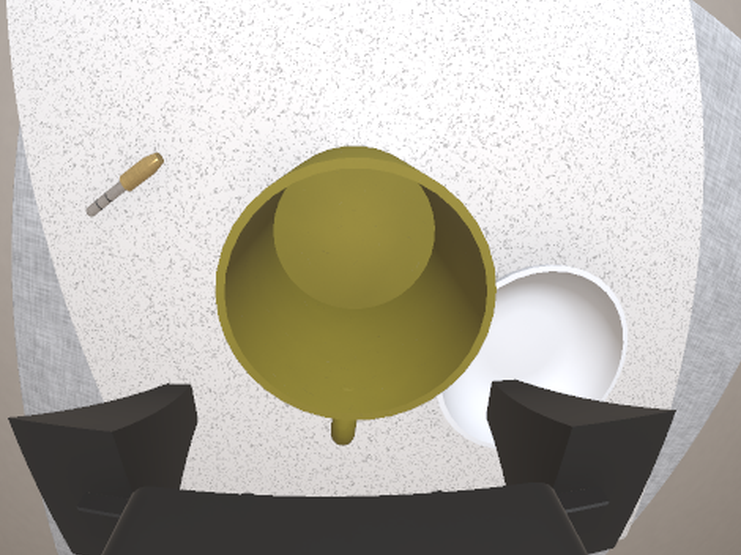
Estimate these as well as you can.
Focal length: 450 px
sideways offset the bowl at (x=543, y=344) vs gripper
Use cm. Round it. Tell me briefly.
Probably 12 cm right.
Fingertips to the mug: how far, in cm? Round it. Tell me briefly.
About 11 cm straight-line.
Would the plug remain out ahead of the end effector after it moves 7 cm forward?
Yes.
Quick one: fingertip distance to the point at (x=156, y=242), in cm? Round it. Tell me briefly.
About 15 cm straight-line.
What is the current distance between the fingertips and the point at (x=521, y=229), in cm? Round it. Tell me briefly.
Looks like 15 cm.
